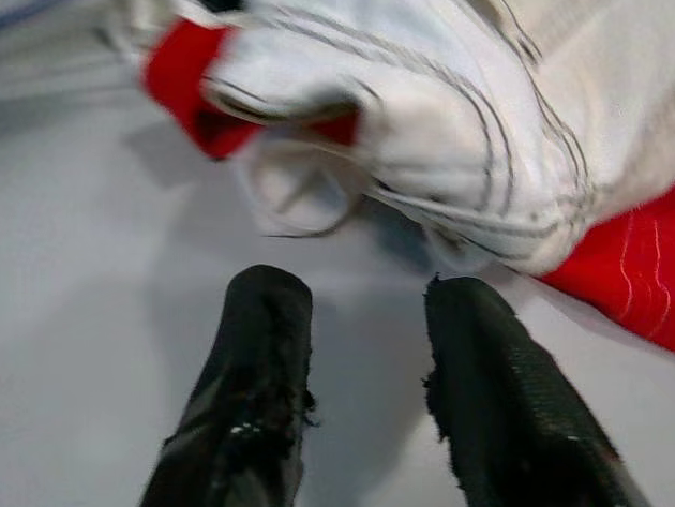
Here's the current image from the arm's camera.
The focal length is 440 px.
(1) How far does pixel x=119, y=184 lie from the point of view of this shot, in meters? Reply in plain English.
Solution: 0.198 m from the camera.
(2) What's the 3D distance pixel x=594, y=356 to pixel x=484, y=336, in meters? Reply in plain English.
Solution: Straight line: 0.127 m.
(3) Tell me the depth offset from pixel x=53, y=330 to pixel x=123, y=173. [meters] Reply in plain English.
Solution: Depth difference is 0.053 m.
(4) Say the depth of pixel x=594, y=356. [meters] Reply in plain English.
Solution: That's 0.171 m.
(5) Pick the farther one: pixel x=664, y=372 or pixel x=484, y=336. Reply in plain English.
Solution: That would be pixel x=664, y=372.
